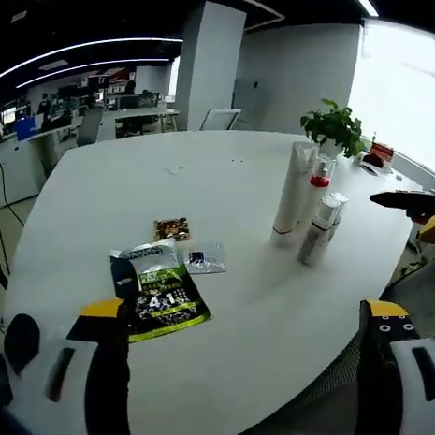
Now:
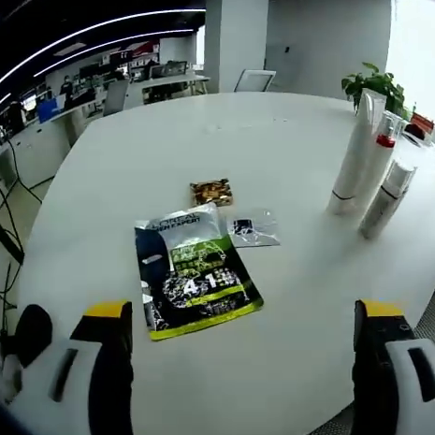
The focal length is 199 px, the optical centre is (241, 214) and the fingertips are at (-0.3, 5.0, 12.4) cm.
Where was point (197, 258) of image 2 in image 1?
[159, 281]
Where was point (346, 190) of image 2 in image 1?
[283, 226]
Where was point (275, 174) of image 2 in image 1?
[227, 213]
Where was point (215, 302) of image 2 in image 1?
[173, 314]
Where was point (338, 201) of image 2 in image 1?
[277, 235]
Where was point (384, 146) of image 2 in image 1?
[318, 186]
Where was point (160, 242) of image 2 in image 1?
[131, 268]
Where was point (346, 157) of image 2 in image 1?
[282, 199]
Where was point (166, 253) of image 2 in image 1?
[135, 276]
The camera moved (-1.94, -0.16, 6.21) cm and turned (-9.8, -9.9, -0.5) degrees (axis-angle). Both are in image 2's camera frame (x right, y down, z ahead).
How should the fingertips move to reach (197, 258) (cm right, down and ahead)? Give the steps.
In image 1: (159, 281)
Lens distortion: too large to triangulate
Depth by eye: about 21.6 cm
Right of the camera: about -5.0 cm
Down from the camera: about 4.9 cm
Offset = (right, down, depth) - fingertips = (-5.0, 4.9, 21.6) - (-0.3, 5.0, 12.4) = (-4.7, -0.1, 9.2) cm
Is that point where the fingertips would close? no
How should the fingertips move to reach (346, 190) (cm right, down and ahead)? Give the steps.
In image 1: (283, 226)
Lens distortion: too large to triangulate
Depth by eye: about 24.8 cm
Right of the camera: about 14.7 cm
Down from the camera: about -3.4 cm
Offset = (right, down, depth) - fingertips = (14.7, -3.4, 24.8) - (-0.3, 5.0, 12.4) = (15.0, -8.4, 12.4) cm
Is that point where the fingertips would close? no
